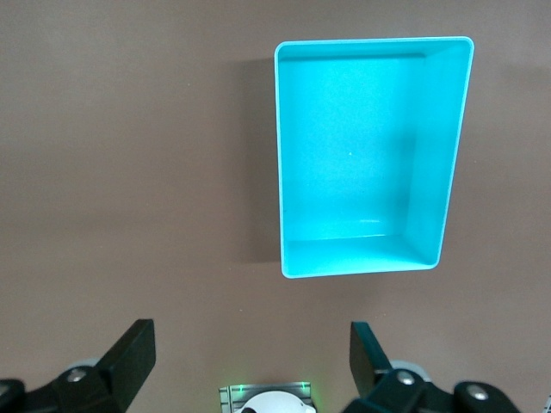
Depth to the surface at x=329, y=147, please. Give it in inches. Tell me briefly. The surface at x=329, y=147 sits about 21.1 inches away.
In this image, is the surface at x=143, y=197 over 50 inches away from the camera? No.
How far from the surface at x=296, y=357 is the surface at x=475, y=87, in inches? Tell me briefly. Approximately 23.2 inches.
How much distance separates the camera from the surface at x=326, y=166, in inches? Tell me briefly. 21.5 inches, roughly.
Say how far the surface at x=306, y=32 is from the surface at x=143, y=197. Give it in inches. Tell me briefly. It comes to 14.1 inches.
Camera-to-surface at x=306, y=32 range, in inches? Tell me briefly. Depth: 18.6 inches.
